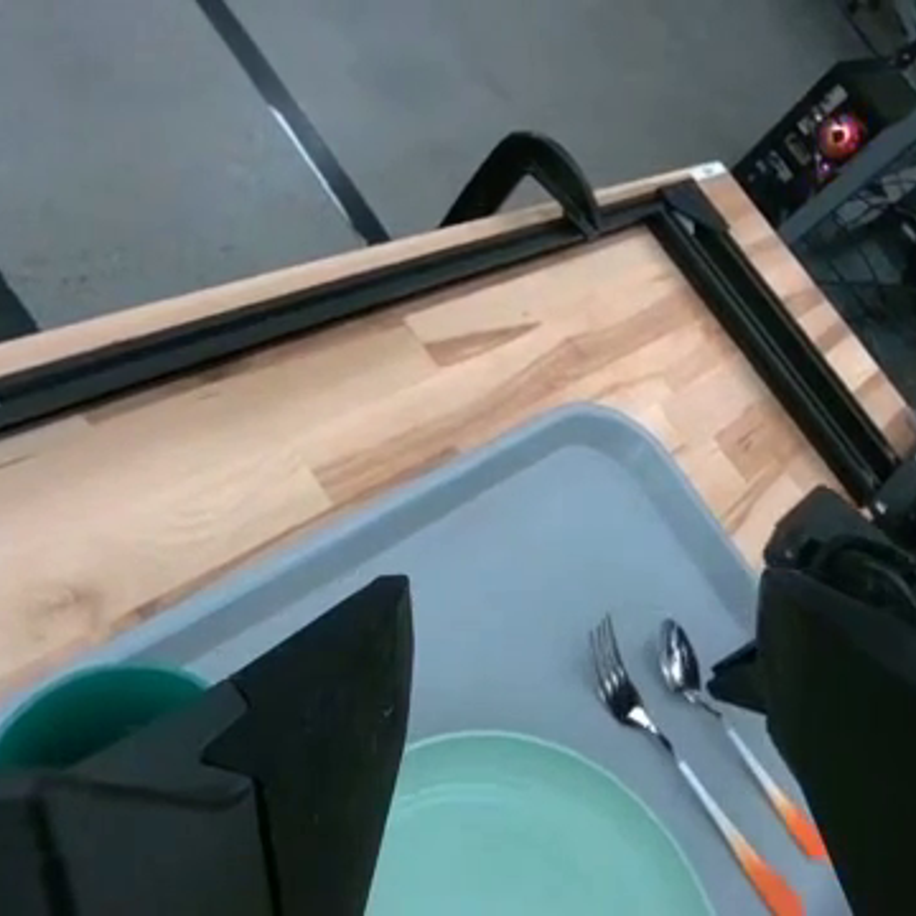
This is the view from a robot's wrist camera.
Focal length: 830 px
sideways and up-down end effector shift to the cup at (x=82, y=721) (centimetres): left by 14.5, then down by 10.8
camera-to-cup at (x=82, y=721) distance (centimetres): 25.9
